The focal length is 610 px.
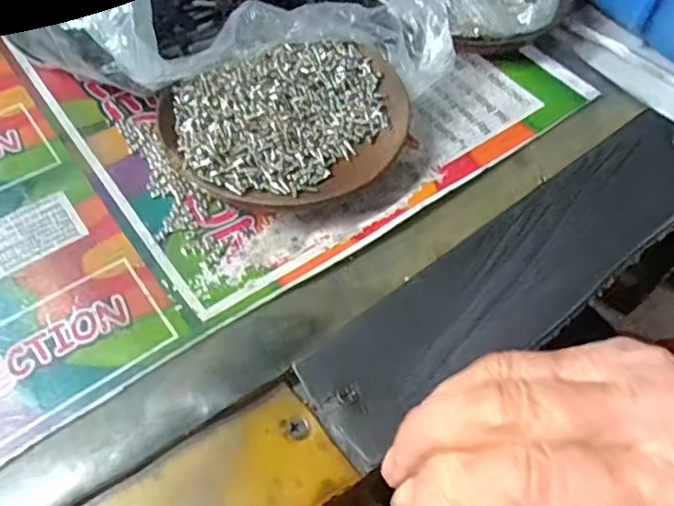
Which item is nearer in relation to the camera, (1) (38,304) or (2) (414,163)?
(1) (38,304)

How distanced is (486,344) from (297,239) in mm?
91

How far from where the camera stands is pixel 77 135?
0.296 meters

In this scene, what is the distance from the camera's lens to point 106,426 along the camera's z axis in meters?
0.216

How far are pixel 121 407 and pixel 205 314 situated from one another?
0.046 m

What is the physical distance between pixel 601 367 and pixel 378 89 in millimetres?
184

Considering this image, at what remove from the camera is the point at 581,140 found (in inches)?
12.25

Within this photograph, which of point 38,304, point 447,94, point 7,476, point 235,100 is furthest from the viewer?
point 447,94

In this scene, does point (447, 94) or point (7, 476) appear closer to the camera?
point (7, 476)

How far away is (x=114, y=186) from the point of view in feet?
0.920

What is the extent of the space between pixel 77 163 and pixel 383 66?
15.6 cm

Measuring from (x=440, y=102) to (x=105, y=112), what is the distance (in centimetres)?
17.0

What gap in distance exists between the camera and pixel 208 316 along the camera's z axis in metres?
0.242

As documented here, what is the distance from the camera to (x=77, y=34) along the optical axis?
272mm

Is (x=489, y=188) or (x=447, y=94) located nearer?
(x=489, y=188)

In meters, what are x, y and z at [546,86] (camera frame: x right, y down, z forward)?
(0.112, -0.089, 0.327)

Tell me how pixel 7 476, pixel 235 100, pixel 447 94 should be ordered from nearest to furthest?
pixel 7 476 → pixel 235 100 → pixel 447 94

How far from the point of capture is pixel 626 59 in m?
0.343

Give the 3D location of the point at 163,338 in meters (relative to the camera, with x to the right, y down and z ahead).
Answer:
(-0.067, 0.033, 0.237)

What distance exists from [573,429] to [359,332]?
0.104m

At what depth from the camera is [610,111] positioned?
0.321 metres

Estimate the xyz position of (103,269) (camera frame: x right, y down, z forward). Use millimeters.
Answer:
(-98, 7, 257)

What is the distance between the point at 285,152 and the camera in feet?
0.909
